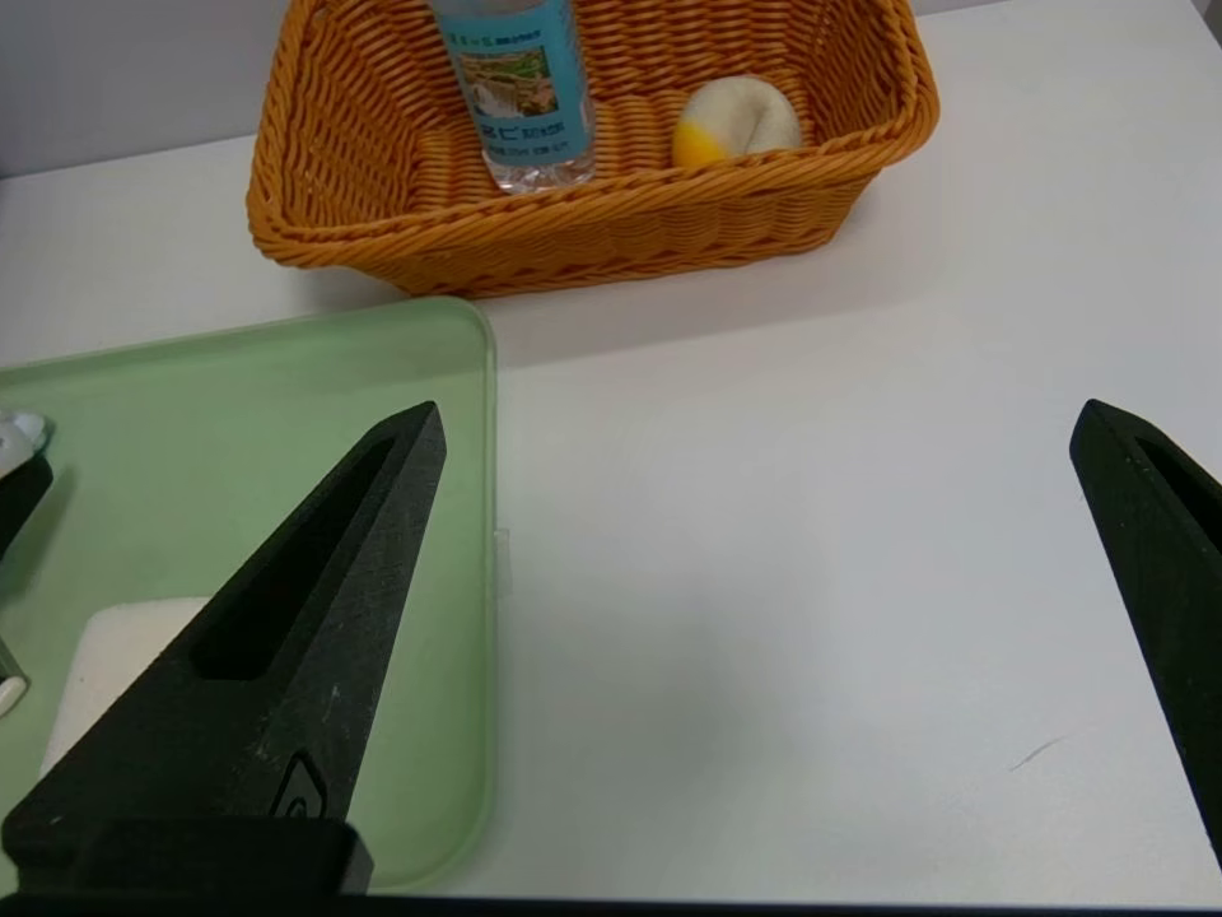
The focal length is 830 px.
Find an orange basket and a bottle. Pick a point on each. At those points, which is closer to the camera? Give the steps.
Orange basket: pixel (374, 195), depth ≈ 43.3 cm
Bottle: pixel (521, 93), depth ≈ 38.5 cm
Compare the depths: 38.5 < 43.3
Closer to the camera: bottle
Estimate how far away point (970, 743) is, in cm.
30.1
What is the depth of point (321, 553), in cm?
9.1
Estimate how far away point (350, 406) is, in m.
0.404
